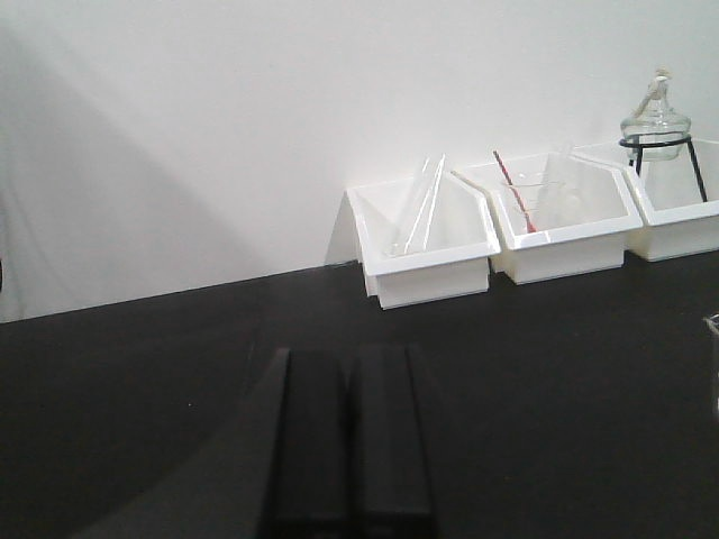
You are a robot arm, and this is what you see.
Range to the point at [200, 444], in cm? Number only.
45.8
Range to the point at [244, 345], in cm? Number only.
62.5
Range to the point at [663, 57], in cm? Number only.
81.9
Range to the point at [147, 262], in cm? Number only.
82.9
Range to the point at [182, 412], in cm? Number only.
51.0
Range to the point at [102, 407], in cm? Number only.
54.5
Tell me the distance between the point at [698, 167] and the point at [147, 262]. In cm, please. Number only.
76.7
